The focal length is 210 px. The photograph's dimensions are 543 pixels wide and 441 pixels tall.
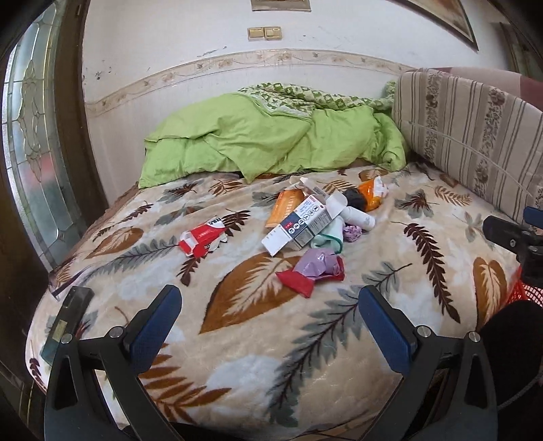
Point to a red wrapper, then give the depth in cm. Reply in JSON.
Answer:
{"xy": [295, 283], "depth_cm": 24.5}

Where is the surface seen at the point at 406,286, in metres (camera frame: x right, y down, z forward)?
(0.177, 0.079, 0.223)

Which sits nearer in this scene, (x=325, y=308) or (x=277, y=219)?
(x=325, y=308)

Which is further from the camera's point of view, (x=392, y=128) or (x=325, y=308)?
(x=392, y=128)

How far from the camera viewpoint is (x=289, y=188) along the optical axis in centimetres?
40.0

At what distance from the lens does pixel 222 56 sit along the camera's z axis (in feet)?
2.502

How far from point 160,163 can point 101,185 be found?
1.797 ft

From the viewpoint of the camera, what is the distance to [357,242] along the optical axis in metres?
0.326

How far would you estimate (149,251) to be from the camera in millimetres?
343

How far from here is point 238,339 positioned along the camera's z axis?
19.3 centimetres

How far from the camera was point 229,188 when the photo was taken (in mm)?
607

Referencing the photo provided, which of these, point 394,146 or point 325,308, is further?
point 394,146

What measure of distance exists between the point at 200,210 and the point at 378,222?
380 mm

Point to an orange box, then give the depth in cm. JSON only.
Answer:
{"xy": [285, 205], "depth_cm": 39.4}

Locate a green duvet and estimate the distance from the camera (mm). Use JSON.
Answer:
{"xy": [265, 142], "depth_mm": 648}

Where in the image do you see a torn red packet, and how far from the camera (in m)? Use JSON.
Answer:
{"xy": [203, 235], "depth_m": 0.342}

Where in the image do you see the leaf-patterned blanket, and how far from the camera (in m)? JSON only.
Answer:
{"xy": [257, 339], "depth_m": 0.192}

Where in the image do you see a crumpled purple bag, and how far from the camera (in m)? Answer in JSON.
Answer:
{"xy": [317, 264], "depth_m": 0.239}

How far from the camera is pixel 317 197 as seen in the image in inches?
15.61

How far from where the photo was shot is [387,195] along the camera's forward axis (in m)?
0.446

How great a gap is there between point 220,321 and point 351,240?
0.237m

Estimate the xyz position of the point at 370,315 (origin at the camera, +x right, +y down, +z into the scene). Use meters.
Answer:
(0.051, 0.046, 0.091)

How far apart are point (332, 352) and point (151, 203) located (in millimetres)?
646
